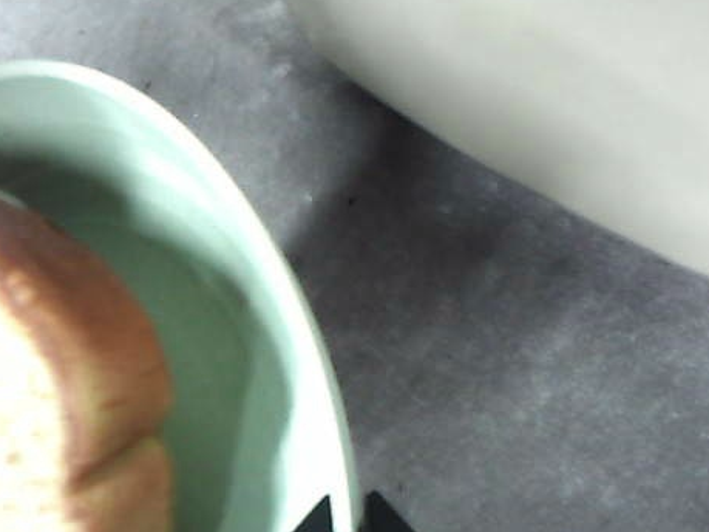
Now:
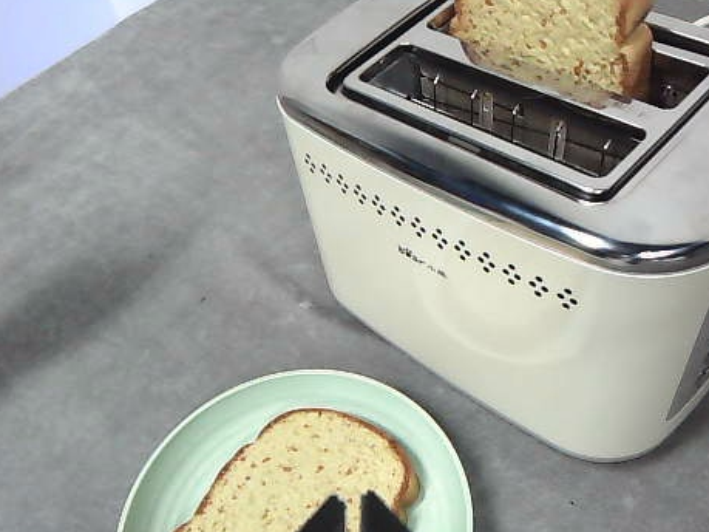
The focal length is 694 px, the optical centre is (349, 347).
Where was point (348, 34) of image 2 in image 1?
out of view
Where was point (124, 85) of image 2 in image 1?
out of view
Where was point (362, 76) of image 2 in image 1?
out of view
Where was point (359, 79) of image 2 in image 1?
out of view
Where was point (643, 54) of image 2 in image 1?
out of view
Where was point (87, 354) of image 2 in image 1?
hidden
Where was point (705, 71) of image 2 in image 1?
out of view
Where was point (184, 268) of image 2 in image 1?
[120, 42]
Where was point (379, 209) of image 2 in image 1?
out of view
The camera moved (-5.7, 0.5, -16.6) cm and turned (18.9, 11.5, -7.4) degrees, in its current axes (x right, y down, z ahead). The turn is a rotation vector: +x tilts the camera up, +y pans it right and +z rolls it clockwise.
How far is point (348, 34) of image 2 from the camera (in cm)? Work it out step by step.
In image 1: out of view, so can't triangulate
Depth by eye: about 38.0 cm
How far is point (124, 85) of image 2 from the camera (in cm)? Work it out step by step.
In image 1: out of view, so can't triangulate
Depth by eye: about 73.3 cm
